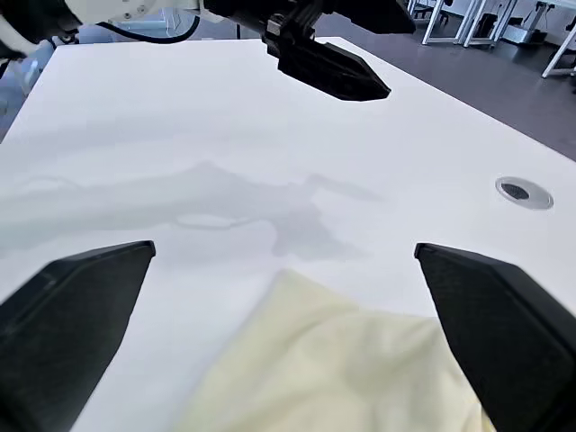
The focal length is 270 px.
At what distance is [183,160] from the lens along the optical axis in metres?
0.34

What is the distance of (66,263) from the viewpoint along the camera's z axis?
0.07 metres

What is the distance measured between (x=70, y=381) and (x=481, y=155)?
46.3cm

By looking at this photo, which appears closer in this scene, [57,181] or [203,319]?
[203,319]

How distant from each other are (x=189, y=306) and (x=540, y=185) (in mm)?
419

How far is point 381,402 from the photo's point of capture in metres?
0.17

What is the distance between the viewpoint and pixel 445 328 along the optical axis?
0.08m

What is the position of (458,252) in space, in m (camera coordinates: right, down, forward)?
(0.052, 0.006, 0.083)

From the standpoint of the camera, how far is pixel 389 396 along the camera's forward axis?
0.17 meters

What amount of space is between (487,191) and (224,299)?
319mm

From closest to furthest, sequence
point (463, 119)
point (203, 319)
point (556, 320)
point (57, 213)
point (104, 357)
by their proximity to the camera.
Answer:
1. point (556, 320)
2. point (104, 357)
3. point (203, 319)
4. point (57, 213)
5. point (463, 119)

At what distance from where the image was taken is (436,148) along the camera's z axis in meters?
0.38

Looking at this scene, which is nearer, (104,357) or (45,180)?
(104,357)

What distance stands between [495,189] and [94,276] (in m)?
0.40

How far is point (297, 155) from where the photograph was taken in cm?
36.2

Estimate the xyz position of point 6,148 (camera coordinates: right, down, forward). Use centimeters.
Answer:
(-35.6, -10.6, 34.0)

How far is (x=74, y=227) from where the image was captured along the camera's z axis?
0.26 m

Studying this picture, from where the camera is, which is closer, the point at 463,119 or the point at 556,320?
the point at 556,320

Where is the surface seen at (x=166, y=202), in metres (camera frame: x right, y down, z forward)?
(-0.127, -0.030, 0.288)

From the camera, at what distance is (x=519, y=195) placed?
0.32 meters

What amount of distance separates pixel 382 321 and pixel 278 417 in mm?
99

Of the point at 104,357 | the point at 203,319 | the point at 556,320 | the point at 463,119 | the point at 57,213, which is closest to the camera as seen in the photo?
the point at 556,320

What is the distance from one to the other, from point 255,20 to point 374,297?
23.4 centimetres
